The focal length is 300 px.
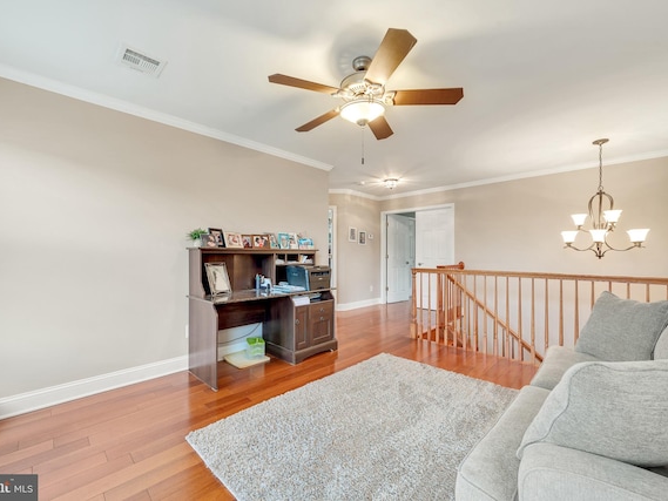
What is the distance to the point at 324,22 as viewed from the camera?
67.9 inches

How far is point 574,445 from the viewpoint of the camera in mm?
804

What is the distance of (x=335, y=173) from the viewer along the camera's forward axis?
4.90m

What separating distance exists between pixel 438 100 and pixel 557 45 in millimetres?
804

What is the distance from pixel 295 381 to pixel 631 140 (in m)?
4.59

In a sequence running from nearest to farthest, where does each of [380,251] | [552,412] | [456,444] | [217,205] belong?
[552,412] < [456,444] < [217,205] < [380,251]

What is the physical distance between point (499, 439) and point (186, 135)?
11.1 feet

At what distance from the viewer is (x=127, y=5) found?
1621mm

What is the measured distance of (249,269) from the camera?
344 centimetres

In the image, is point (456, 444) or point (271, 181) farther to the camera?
point (271, 181)

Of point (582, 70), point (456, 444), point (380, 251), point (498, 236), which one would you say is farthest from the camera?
point (380, 251)

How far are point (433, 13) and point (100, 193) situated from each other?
2.79m

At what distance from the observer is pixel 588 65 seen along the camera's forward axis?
2137mm

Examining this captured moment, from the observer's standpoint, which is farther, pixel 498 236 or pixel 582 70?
pixel 498 236

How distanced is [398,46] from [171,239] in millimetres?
2548

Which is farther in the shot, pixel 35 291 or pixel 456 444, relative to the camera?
pixel 35 291

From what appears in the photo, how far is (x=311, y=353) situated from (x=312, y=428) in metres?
1.32

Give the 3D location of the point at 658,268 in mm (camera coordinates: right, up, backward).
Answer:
(4204, -230, -3943)

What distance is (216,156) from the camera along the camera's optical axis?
3.25 metres

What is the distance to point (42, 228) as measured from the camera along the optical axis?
2290 mm

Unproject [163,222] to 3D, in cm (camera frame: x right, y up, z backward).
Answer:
(-164, 27, -288)

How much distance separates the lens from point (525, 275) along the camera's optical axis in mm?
3204

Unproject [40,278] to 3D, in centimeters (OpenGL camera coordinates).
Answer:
(-224, -22, -228)
